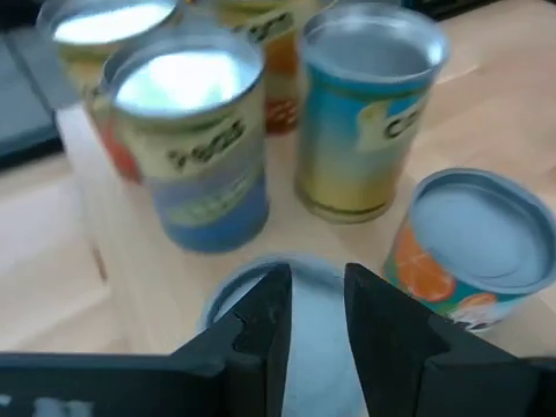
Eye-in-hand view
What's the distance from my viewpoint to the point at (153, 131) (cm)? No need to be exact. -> It's 15 cm away.
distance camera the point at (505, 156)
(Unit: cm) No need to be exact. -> 34 cm or so.
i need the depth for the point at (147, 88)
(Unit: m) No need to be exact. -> Somewhere near 0.16 m.
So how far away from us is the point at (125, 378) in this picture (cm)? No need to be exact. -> About 4 cm.
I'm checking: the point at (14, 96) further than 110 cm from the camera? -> yes
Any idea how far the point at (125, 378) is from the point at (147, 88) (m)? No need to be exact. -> 0.15 m or so.
